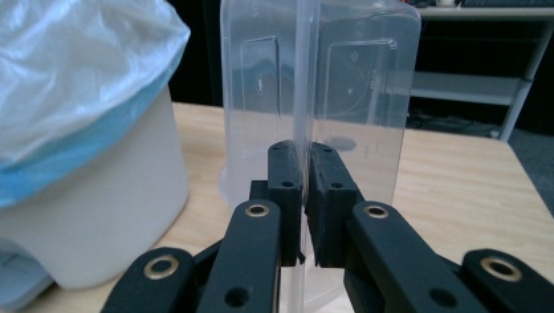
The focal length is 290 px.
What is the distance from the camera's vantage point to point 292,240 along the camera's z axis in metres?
0.083

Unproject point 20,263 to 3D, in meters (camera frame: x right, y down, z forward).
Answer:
(-0.235, 0.098, 0.262)

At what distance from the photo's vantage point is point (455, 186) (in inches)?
14.43

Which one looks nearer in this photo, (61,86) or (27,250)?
(61,86)

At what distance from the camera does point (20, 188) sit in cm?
17.5

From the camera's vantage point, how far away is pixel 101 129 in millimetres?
201

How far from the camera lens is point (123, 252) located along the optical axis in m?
0.268

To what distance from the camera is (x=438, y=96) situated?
1659 mm

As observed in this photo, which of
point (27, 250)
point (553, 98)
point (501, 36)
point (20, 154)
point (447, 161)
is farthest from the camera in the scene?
point (553, 98)

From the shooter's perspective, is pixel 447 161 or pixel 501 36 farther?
pixel 501 36

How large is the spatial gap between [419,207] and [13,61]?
1.226 ft

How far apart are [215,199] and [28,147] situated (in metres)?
0.219

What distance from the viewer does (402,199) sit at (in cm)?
34.8

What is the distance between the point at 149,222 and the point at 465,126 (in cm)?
202.7

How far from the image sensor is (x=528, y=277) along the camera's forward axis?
5.3 cm

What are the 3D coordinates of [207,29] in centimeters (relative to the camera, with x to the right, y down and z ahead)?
(-34.1, -62.1, 140.6)

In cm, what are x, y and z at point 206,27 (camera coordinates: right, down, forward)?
(-34.7, -63.2, 140.0)

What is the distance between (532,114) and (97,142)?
7.130ft

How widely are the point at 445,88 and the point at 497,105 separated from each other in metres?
0.361

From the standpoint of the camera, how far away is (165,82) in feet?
0.828

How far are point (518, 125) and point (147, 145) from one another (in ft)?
6.958

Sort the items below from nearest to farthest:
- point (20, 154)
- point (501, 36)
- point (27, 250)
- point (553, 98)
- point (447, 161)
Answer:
point (20, 154) < point (27, 250) < point (447, 161) < point (501, 36) < point (553, 98)

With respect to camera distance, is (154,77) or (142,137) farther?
(142,137)
